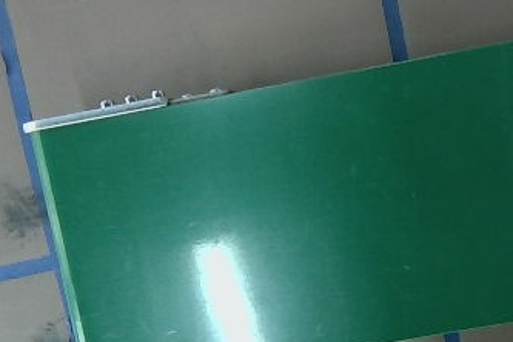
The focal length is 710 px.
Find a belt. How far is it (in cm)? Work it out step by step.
Location: (476, 193)
Opposite edges: (437, 56), (485, 325)
Span in pixels = sqrt((485 - 437)**2 + (325 - 56)**2) = 273 px
Real span ~ 14.8 cm
Distance from the camera = focal length * real span / span in pixels = 710 * 14.8 / 273 = 38.5 cm
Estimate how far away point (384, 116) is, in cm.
38.4
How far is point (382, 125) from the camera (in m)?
0.385
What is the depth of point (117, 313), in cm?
39.6
